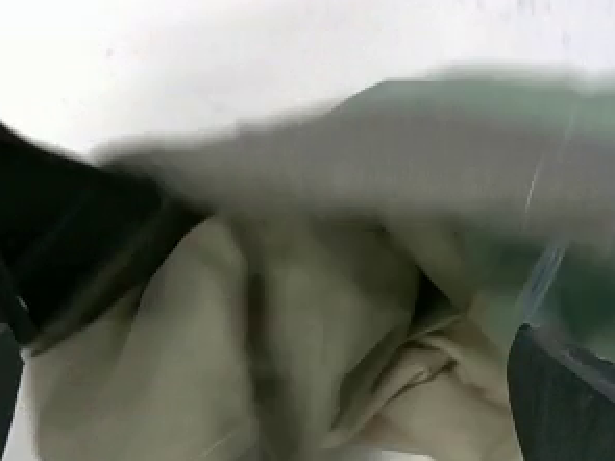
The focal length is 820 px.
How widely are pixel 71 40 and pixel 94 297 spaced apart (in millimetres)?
262

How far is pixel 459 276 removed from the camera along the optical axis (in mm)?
296

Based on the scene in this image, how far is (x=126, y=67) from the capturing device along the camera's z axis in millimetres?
468

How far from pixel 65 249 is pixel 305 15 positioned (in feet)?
0.796

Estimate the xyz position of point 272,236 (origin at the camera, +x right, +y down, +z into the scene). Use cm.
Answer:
(-1.3, 0.2, 28.9)

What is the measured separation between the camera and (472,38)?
1.386 feet

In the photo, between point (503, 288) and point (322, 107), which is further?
point (322, 107)

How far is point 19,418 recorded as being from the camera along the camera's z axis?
0.404 meters

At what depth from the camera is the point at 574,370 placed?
4.68 inches

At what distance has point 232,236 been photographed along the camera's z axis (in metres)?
0.286

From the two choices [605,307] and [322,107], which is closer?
[605,307]

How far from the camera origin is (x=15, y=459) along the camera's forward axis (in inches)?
15.70

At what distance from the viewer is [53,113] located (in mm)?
468

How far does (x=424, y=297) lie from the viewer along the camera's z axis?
0.316m

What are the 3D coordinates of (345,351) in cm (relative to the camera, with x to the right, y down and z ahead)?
(1.3, 4.2, 28.7)

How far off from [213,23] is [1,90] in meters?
0.137

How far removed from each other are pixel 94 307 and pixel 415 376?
0.121 metres

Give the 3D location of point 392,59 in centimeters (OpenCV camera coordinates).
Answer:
(4.4, -8.9, 43.0)

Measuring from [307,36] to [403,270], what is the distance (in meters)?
0.188

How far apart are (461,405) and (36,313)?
158mm
